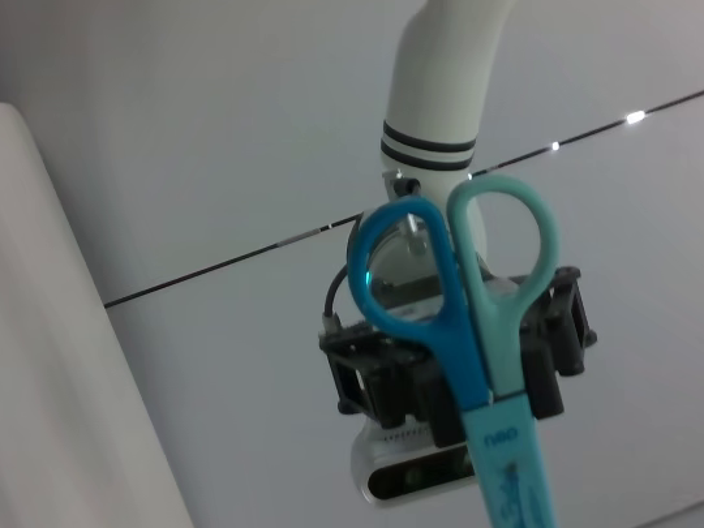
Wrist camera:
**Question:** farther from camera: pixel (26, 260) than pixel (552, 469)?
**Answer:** No.

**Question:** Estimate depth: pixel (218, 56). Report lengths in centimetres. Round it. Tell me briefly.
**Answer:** It's about 72 centimeters away.

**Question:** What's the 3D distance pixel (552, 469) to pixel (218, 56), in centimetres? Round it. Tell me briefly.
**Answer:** It's about 53 centimeters.

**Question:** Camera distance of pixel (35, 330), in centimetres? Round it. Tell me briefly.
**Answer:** The depth is 55 centimeters.

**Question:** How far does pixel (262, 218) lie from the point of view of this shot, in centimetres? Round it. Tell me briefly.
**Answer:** Roughly 76 centimeters from the viewpoint.

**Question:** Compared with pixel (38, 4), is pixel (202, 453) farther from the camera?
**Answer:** Yes.

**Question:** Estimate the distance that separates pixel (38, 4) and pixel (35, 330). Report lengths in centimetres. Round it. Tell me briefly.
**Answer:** approx 31 centimeters

